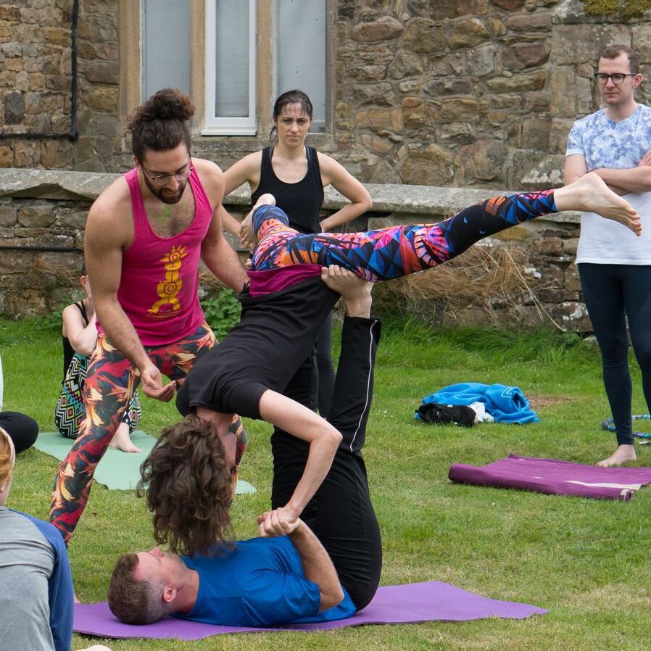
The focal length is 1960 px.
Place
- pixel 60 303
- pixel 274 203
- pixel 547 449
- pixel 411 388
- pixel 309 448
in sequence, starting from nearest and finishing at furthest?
pixel 309 448
pixel 274 203
pixel 547 449
pixel 411 388
pixel 60 303

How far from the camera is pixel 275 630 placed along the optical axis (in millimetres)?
6266

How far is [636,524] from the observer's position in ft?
27.8

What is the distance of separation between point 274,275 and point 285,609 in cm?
139

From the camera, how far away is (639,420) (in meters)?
12.6

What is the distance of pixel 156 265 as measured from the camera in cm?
724

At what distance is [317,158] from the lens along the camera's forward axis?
11.2m

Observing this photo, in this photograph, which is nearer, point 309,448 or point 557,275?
point 309,448

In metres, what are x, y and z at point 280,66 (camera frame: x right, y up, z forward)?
(-0.45, 2.56, 19.42)

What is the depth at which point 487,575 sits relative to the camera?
7.54 meters

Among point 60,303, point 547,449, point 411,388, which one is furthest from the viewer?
point 60,303

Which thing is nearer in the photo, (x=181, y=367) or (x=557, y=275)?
(x=181, y=367)

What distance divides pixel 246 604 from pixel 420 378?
871 centimetres

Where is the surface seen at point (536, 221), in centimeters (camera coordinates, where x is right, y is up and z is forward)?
(172, 85, 1608)

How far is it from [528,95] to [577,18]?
145 cm

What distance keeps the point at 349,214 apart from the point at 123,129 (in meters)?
8.49

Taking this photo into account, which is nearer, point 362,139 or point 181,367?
point 181,367

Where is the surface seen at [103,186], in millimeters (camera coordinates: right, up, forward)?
(-1999, 1249, 17666)

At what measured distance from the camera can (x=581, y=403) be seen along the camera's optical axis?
1339 centimetres

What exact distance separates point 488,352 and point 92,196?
3991mm

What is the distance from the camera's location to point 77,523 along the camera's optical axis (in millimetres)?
7834

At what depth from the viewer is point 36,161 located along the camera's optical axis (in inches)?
779

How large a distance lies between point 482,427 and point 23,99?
347 inches
